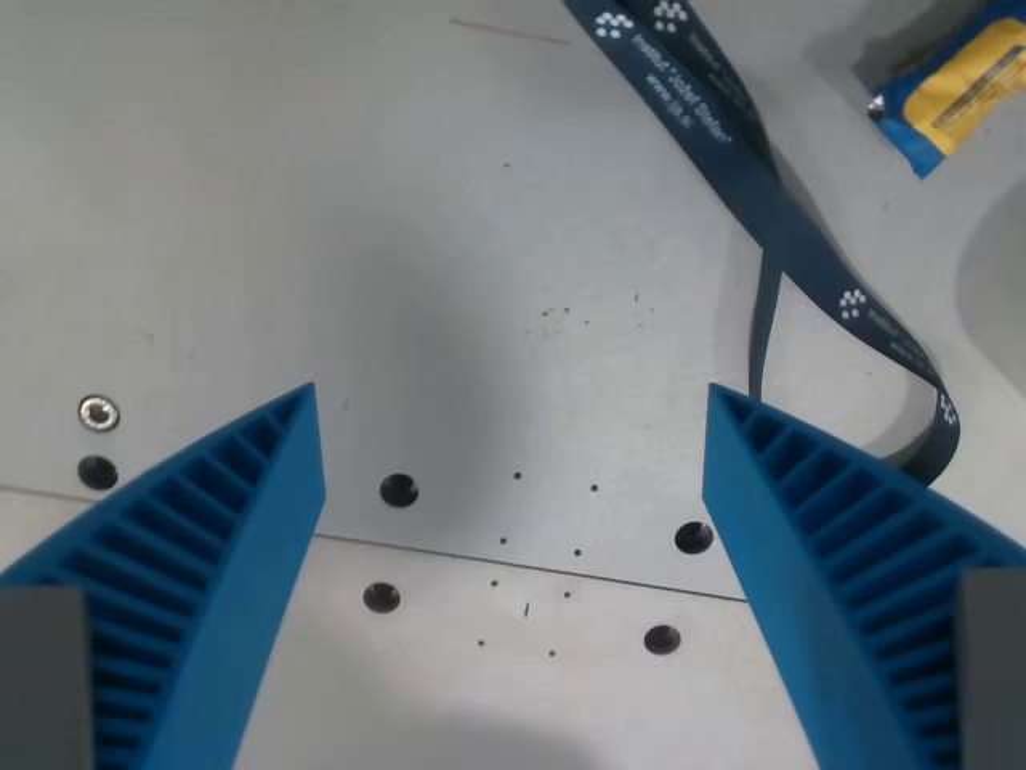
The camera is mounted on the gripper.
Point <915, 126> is 2.8 cm above the tabletop.
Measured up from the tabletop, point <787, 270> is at 1.8 cm.
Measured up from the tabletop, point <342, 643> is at 0.0 cm.
